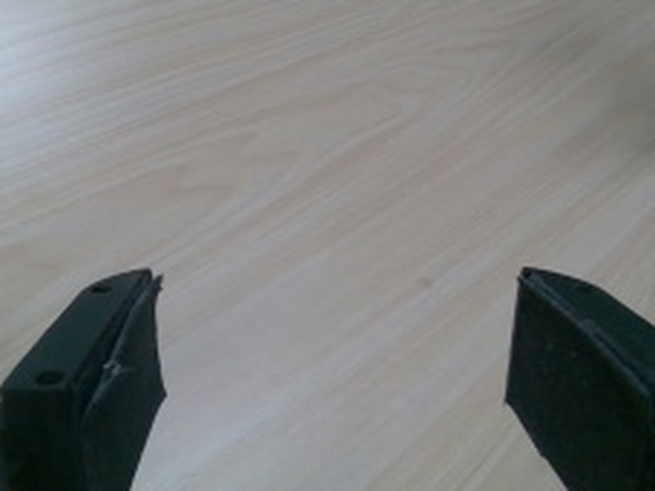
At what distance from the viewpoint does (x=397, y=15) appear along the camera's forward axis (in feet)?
1.326

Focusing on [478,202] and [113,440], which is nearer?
[113,440]

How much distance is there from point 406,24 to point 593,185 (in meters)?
0.151

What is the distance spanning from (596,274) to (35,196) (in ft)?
0.829

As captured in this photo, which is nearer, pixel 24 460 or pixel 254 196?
pixel 24 460

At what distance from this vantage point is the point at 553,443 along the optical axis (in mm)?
90

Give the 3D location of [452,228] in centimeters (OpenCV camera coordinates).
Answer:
(5.7, -0.8, 29.7)

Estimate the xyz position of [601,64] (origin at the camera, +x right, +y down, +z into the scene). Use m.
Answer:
(0.178, -0.118, 0.428)

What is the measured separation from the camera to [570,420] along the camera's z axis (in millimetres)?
86

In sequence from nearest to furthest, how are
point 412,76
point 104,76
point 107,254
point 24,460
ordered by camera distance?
point 24,460 < point 107,254 < point 104,76 < point 412,76

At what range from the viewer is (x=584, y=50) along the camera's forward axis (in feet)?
1.423

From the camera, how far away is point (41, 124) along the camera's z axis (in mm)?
272

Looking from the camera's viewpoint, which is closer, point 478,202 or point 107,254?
point 107,254

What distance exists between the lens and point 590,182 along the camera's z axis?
34.5 centimetres

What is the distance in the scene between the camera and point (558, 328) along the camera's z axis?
8.9cm

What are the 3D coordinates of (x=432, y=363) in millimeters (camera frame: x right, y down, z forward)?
(40, 46, 247)

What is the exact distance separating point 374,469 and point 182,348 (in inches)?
3.15

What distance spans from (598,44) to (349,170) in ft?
0.804

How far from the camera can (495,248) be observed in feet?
0.971

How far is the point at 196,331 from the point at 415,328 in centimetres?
8.8

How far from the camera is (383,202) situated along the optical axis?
0.296 metres

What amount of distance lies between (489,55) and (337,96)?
11.9 centimetres

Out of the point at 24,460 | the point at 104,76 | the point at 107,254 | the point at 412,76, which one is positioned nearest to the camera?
the point at 24,460
